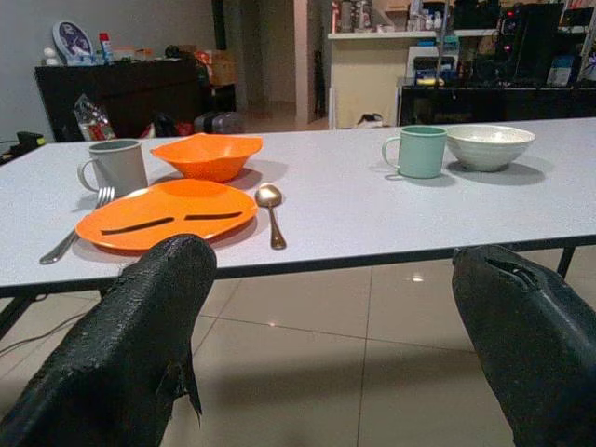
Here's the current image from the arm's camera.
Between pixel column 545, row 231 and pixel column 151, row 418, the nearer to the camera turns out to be pixel column 151, row 418.
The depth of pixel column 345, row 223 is 500 millimetres.
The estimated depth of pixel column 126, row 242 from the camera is 439 millimetres.
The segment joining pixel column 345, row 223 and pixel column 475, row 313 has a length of 412 millimetres.
